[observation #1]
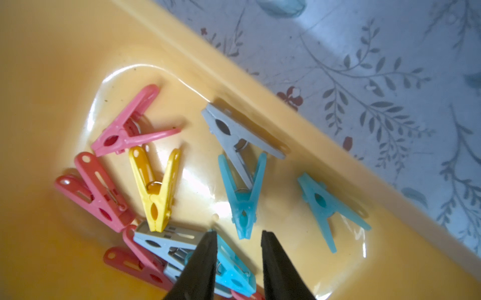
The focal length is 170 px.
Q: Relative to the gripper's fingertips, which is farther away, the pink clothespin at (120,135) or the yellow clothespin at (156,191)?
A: The pink clothespin.
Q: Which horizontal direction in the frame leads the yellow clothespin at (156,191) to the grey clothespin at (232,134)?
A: Right.
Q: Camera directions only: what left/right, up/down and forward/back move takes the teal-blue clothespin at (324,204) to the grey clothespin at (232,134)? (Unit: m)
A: 0.059 metres to the left, 0.041 metres up, 0.010 metres back.
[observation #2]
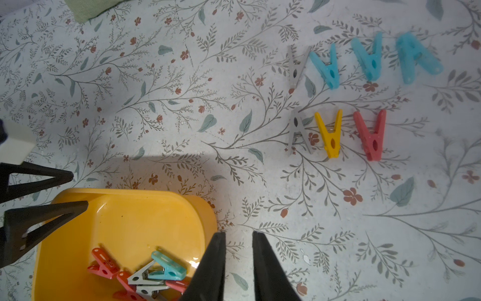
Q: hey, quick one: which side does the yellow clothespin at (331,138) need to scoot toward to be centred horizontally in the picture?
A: Left.
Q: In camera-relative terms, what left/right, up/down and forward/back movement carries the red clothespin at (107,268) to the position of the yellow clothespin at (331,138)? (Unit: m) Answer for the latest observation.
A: 0.306 metres to the right, 0.179 metres up, 0.051 metres back.
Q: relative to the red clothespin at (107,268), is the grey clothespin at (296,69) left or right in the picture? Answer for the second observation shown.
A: Right.
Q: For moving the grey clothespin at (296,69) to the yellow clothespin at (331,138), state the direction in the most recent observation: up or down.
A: Down.
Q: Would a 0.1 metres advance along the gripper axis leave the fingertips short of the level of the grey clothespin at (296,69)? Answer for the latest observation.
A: Yes.
